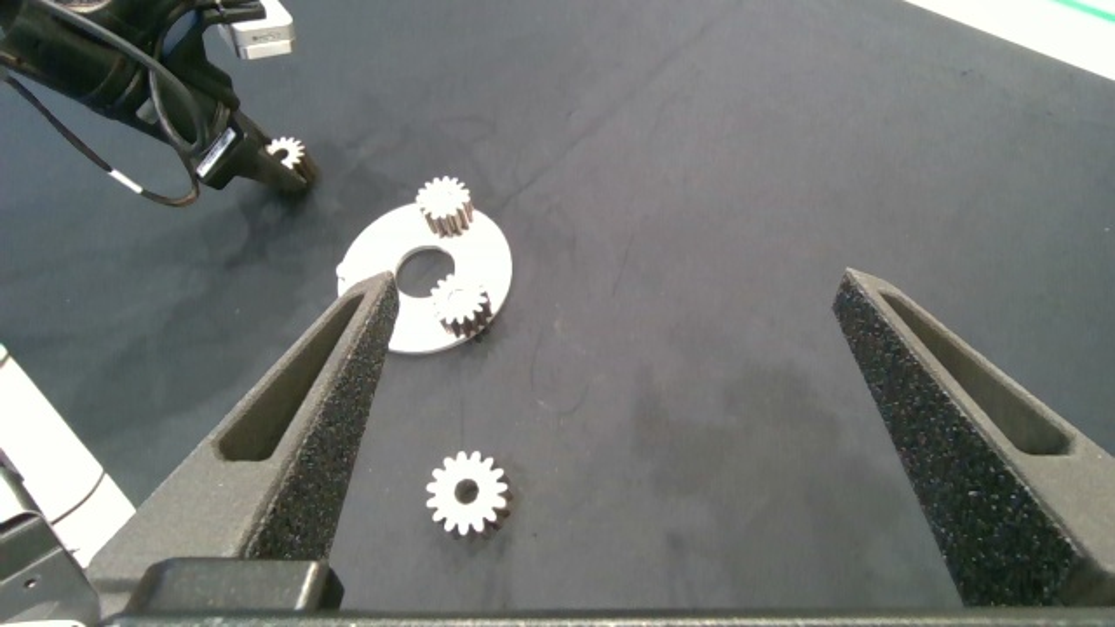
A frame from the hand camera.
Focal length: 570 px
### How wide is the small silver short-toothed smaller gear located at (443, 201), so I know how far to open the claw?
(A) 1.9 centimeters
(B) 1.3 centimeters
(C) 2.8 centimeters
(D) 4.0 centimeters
D

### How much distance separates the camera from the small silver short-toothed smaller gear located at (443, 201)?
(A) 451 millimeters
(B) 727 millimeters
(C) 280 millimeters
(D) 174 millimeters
A

